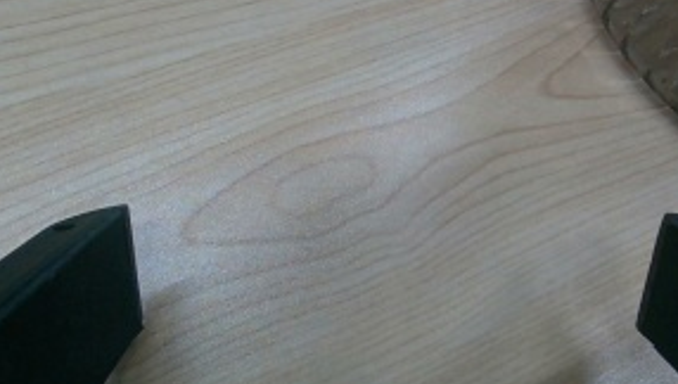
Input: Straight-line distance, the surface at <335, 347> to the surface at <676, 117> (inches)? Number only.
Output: 4.3
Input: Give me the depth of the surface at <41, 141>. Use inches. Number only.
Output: 4.5
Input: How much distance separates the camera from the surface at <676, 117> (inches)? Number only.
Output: 5.3
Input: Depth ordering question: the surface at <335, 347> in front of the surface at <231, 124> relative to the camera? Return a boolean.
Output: true
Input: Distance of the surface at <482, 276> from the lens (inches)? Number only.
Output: 4.3
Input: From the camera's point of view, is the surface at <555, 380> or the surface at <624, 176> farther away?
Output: surface at <624, 176>
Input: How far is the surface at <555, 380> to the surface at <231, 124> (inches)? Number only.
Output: 3.5
